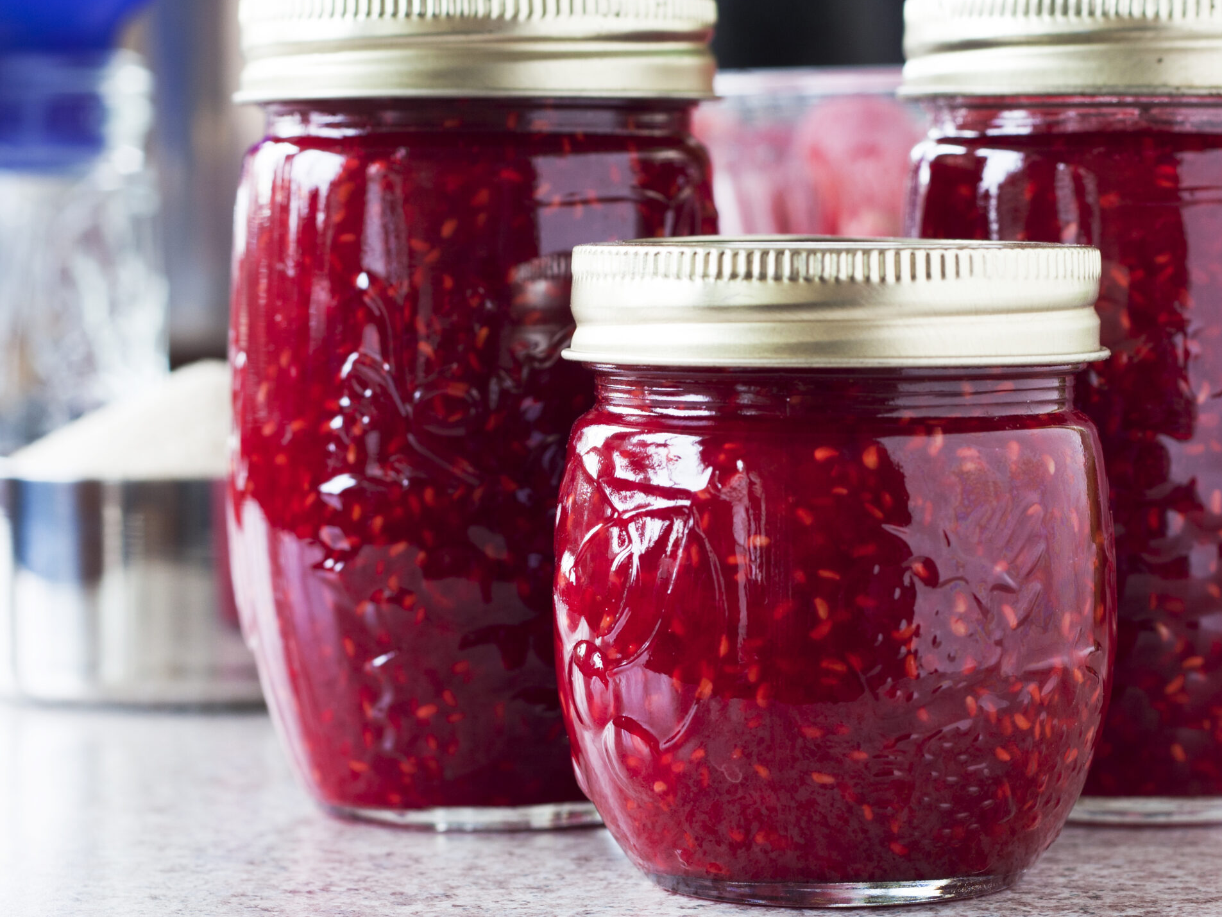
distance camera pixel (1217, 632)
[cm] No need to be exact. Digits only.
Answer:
49
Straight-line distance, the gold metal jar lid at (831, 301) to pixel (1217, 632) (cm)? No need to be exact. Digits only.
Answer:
9
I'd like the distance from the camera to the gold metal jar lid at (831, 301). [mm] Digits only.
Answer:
439
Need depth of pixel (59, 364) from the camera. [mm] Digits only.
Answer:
755
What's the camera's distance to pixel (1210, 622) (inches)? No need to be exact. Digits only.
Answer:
19
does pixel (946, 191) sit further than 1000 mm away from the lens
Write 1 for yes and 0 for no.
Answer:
0
